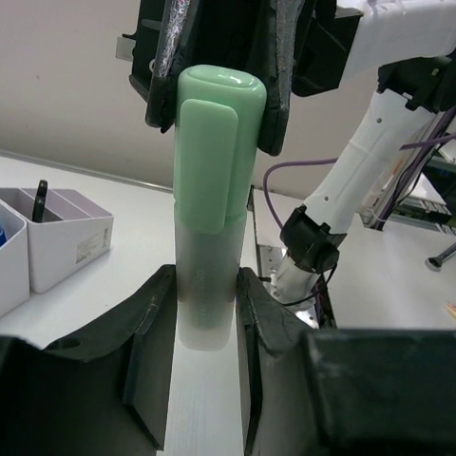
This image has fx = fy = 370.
> Could you tell me the width of the pale green marker at (x=220, y=100)? Give it in centimetres.
2.3 cm
